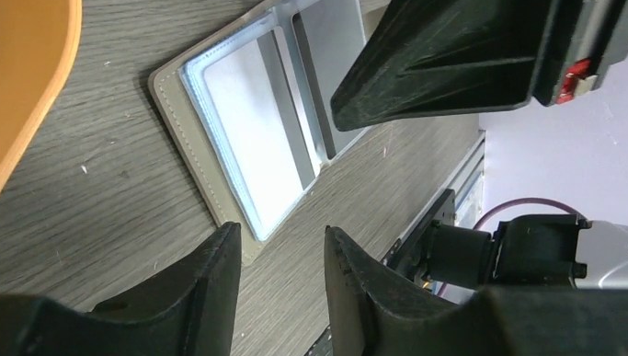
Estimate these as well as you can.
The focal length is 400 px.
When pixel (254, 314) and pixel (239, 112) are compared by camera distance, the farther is pixel (254, 314).
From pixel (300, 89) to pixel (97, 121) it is 10.4 centimeters.
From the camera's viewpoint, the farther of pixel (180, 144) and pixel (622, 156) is pixel (622, 156).
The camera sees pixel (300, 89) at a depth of 20.6 centimeters.
